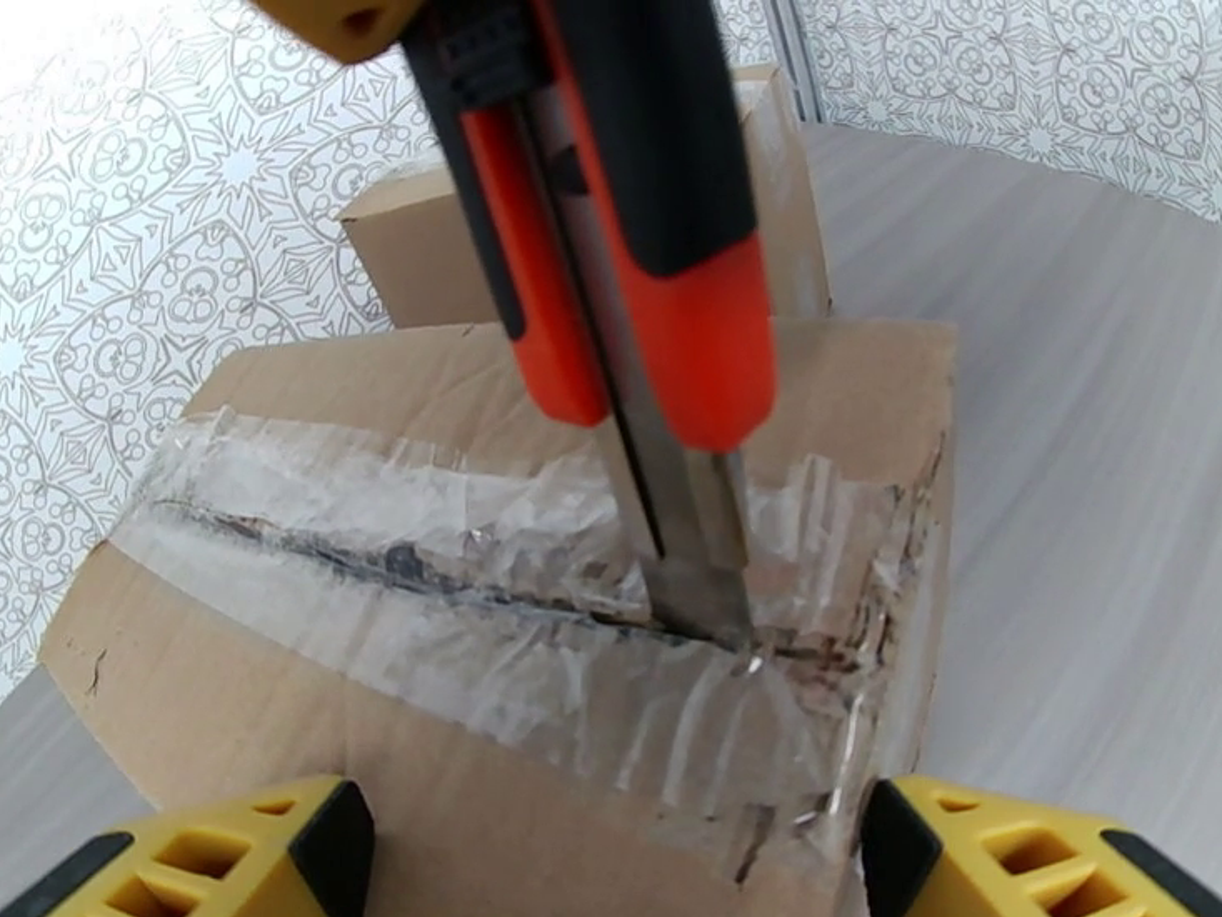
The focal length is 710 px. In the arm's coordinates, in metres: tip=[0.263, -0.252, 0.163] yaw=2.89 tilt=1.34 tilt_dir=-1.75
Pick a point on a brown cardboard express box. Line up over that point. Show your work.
Brown cardboard express box: at (360, 572)
Spot straight below the gripper: (625, 828)
Error right in the image ≈ -0.051 m
Error up in the image ≈ 0.052 m
Image right, in the arm's axes = (cos(yaw), sin(yaw)) = (cos(2.89), sin(2.89)) = (-0.969, 0.249)
Image up, in the arm's axes = (-sin(yaw), cos(yaw)) = (-0.249, -0.969)
Move = error right × image right + error up × image up = -0.051 × (-0.969, 0.249) + 0.052 × (-0.249, -0.969) = (0.036, -0.063) m
New position = tip + move = (0.263, -0.252) + (0.036, -0.063) = (0.299, -0.315) m
Length of the move = √(0.036² + (-0.063)²) = 0.073 m
Lined up already (within 0.02 m)? 0.073 ≥ 0.02, so no
